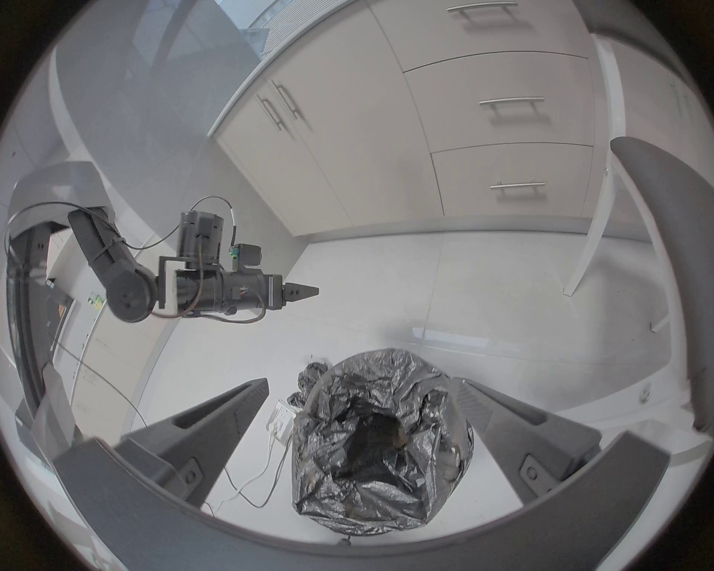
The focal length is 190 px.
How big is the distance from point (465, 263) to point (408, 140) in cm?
41.9

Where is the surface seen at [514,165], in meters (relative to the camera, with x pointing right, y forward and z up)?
(0.414, 0.362, 0.315)

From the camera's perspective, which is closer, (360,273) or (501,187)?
(501,187)

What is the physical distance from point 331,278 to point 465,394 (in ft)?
2.588

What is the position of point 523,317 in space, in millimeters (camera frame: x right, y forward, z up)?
(438, 406, -83)

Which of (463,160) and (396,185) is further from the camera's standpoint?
(396,185)

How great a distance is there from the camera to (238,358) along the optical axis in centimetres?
80.5

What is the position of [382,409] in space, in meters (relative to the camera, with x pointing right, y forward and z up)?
(0.041, 0.270, -0.194)

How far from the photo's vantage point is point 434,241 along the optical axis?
2.324ft

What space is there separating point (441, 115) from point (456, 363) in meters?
0.616

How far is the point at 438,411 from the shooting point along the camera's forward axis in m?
0.191

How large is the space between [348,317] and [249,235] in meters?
0.612

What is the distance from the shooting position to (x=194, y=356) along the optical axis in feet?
3.381

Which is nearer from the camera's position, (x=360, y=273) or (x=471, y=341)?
(x=471, y=341)

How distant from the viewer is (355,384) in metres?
0.284

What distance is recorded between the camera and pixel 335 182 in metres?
0.650

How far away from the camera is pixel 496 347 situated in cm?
40.2

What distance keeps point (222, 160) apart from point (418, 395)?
1068mm

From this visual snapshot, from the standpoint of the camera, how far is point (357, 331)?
0.622m

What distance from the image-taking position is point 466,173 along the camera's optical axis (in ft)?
1.475

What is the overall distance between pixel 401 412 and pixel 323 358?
1.438 feet

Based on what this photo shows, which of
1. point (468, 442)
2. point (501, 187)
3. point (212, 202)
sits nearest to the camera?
point (468, 442)

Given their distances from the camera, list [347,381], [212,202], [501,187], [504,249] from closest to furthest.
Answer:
1. [347,381]
2. [501,187]
3. [504,249]
4. [212,202]
